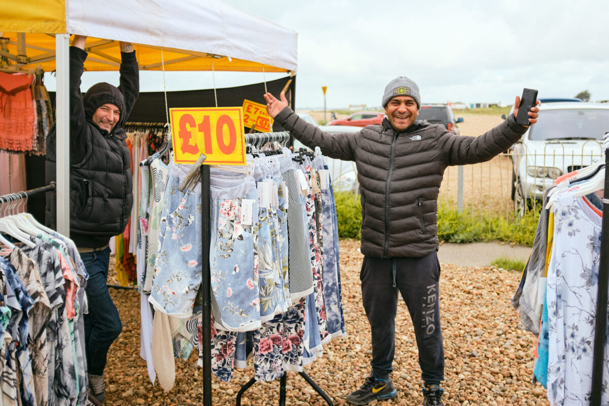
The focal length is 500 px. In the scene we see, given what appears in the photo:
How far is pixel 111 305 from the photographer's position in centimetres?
324

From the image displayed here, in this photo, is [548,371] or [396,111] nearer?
[548,371]

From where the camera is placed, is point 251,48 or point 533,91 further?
point 251,48

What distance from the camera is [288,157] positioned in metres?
2.75

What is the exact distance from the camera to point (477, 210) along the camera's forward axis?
8.55 m

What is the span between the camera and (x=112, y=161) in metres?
3.21

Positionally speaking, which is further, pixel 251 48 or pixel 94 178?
pixel 251 48

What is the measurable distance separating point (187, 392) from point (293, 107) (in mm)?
3036

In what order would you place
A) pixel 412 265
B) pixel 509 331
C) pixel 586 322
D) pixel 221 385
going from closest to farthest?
pixel 586 322 < pixel 412 265 < pixel 221 385 < pixel 509 331

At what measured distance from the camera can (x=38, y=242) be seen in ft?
7.82

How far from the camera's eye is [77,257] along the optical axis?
2553 millimetres

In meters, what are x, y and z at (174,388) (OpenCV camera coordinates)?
(-0.94, 1.36, 3.62)

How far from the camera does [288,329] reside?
2.72 m

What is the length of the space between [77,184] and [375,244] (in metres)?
1.90

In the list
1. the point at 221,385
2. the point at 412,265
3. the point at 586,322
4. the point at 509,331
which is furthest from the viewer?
the point at 509,331

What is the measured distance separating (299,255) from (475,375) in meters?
2.04

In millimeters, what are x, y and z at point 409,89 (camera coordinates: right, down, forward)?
(652, -706, 3088)

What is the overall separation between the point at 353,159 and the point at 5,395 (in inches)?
91.8

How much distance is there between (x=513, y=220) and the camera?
764cm

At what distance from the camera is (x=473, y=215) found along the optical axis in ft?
25.3

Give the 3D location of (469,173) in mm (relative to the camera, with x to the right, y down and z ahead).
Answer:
(5310, -957, 16000)

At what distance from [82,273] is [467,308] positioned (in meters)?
3.85

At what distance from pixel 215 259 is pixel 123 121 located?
1.71 m
